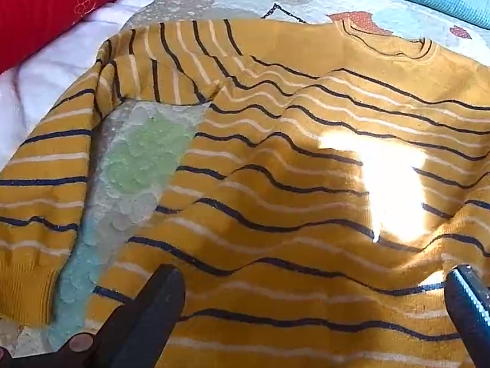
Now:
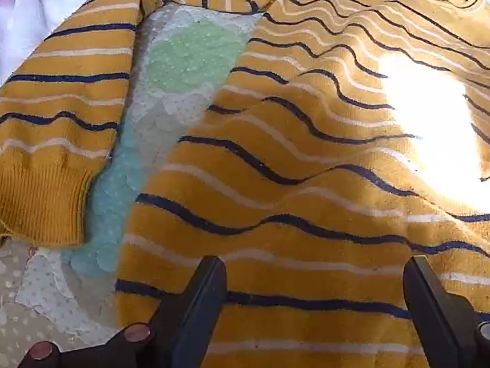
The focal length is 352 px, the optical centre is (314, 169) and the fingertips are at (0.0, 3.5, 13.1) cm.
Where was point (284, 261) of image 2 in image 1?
[208, 346]
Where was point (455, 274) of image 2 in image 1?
[370, 353]
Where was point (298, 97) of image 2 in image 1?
[228, 195]
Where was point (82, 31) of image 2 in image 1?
[47, 138]
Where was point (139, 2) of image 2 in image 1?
[93, 106]
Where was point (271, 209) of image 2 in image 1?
[202, 299]
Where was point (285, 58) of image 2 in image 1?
[223, 153]
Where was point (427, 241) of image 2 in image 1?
[348, 320]
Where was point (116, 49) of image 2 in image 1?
[75, 154]
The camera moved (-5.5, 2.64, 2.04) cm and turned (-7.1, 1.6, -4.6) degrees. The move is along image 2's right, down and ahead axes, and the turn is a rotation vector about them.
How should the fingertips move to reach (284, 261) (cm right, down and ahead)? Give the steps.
In image 1: (208, 346)
Lens distortion: too large to triangulate
Depth ≈ 15.2 cm
Right of the camera = (x - centre x) * depth / focal length = (284 - 314) * 15.2 / 352 = -1.3 cm
Down from the camera = (y - centre y) * depth / focal length = (261 - 169) * 15.2 / 352 = 4.0 cm
From the fingertips = (right, down, depth) - fingertips = (-1.3, 4.0, 15.2) - (0.0, 3.5, 13.1) = (-1.3, 0.5, 2.1) cm
Between the fingers? no
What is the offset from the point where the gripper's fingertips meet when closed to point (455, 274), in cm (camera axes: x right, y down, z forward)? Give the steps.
In image 1: (370, 353)
Lens distortion: too large to triangulate
Depth ≈ 16.7 cm
Right of the camera ≈ 7.3 cm
Down from the camera ≈ 5.5 cm
From the fingertips = (right, down, depth) - fingertips = (7.3, 5.5, 16.7) - (0.0, 3.5, 13.1) = (7.3, 2.0, 3.6) cm
Between the fingers? no
